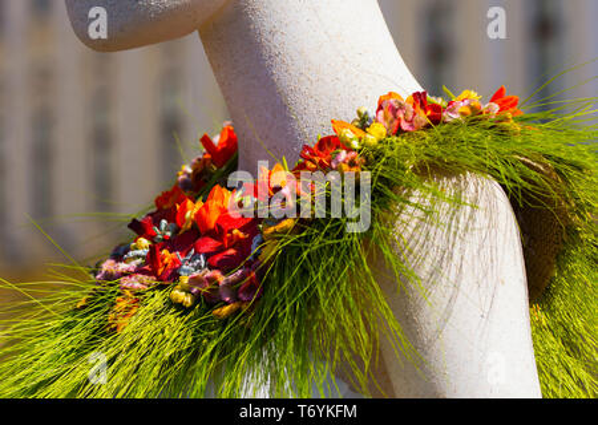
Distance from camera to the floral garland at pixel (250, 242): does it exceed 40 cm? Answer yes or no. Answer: yes
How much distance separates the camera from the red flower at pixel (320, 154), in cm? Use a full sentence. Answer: The z-distance from the camera to the red flower at pixel (320, 154) is 73.2 cm.
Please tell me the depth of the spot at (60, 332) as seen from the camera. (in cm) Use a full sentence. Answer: Seen from the camera, the spot at (60, 332) lies at a depth of 78.7 cm.
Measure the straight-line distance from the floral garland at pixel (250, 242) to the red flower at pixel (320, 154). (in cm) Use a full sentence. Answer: distance from the floral garland at pixel (250, 242) to the red flower at pixel (320, 154) is roughly 8.5 cm
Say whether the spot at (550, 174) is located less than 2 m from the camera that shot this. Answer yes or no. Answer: yes
